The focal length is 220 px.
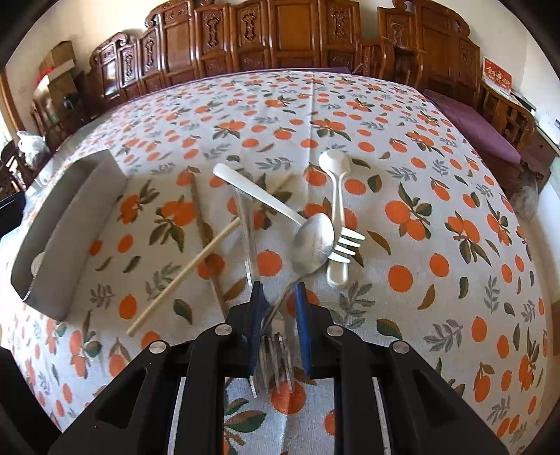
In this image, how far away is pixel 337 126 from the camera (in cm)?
25.5

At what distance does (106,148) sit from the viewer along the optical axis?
0.32m

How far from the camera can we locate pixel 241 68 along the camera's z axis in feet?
3.07

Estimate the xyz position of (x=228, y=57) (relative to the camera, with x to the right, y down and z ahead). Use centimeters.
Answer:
(-28.9, -101.3, 88.8)

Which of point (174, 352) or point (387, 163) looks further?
point (387, 163)

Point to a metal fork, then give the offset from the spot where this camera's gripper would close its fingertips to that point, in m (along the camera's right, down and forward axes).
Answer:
[275, 354], offset (-0.003, 0.034, -0.014)

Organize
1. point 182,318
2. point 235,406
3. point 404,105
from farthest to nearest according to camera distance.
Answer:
1. point 404,105
2. point 182,318
3. point 235,406

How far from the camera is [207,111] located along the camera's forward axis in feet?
1.07

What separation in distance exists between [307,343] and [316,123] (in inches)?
10.72

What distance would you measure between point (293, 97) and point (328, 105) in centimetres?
7.2

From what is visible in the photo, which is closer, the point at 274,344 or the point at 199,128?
the point at 274,344

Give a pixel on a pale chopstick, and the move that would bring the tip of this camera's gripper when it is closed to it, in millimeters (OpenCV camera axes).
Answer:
(186, 270), offset (-67, -13, 13)

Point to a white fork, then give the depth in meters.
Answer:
(266, 200), 0.166 meters

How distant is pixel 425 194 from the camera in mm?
179

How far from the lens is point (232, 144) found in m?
0.24

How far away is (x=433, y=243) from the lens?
14.8cm

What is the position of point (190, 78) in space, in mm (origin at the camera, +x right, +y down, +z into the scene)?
(-545, -980, 989)

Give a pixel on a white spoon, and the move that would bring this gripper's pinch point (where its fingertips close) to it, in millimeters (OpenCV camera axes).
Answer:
(338, 186), offset (48, -78, 42)

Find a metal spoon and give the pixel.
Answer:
(313, 242)

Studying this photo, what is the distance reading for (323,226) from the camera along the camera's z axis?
0.479ft

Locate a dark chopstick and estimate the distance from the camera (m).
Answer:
(203, 231), 0.171 m

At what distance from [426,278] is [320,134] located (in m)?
0.20

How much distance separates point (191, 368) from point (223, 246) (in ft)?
0.37
